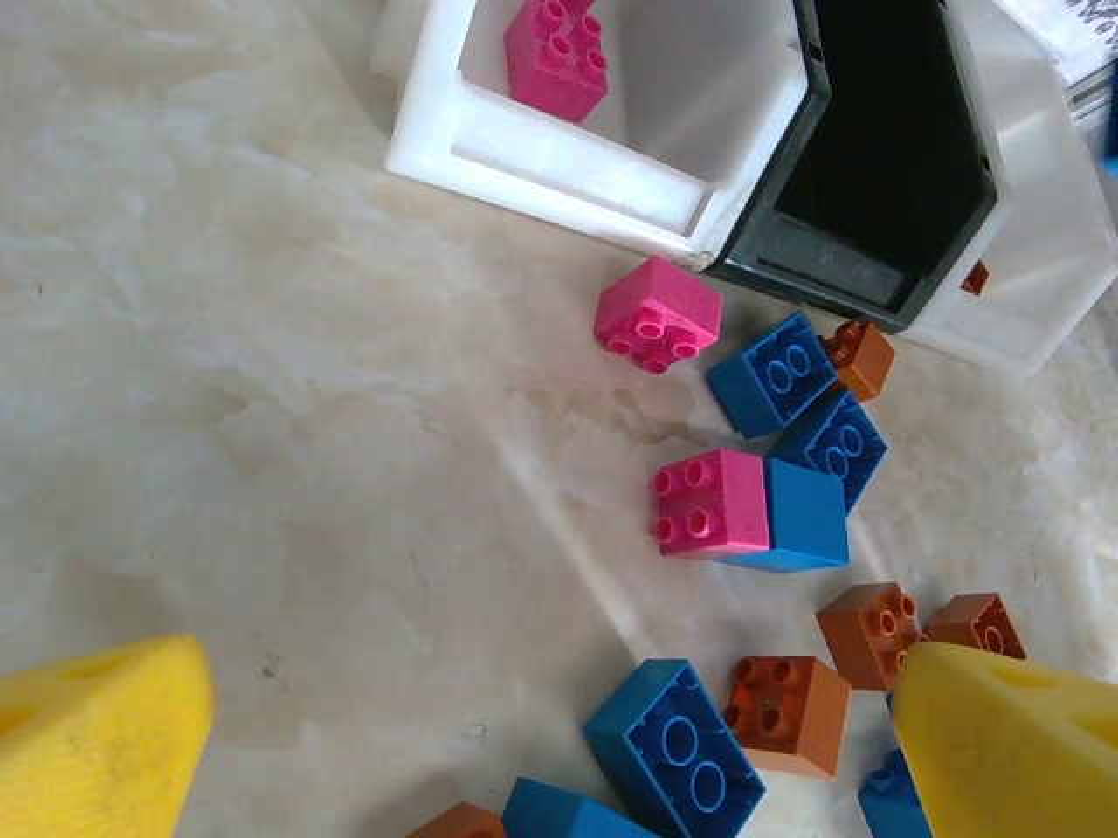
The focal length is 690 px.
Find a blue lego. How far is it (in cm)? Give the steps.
Location: (666, 749)
Endpoints: (619, 793), (725, 726)
Apparent size = sqrt((725 - 619)^2 + (793 - 726)^2) = 125 px
Physical size: about 3.7 cm
Depth = focal length * physical size / apparent size = 690 * 3.7 / 125 = 20.4 cm
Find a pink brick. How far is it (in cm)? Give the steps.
Location: (711, 510)
Endpoints: (657, 508), (765, 499)
Apparent size = sqrt((765 - 657)^2 + (508 - 499)^2) = 108 px
Physical size: about 3.7 cm
Depth = focal length * physical size / apparent size = 690 * 3.7 / 108 = 23.6 cm
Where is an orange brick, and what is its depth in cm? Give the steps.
Location: (790, 702)
Endpoints: (730, 702), (844, 723)
Apparent size = sqrt((844 - 730)^2 + (723 - 702)^2) = 116 px
Physical size: about 3.5 cm
Depth = focal length * physical size / apparent size = 690 * 3.5 / 116 = 20.8 cm
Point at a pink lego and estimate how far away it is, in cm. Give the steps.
Location: (556, 61)
Endpoints: (507, 61), (607, 61)
Apparent size = 607 - 507 = 100 px
Physical size: about 3.7 cm
Depth = focal length * physical size / apparent size = 690 * 3.7 / 100 = 25.5 cm
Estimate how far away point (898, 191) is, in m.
0.310
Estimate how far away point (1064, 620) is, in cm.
37.8
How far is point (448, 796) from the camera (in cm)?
17.7
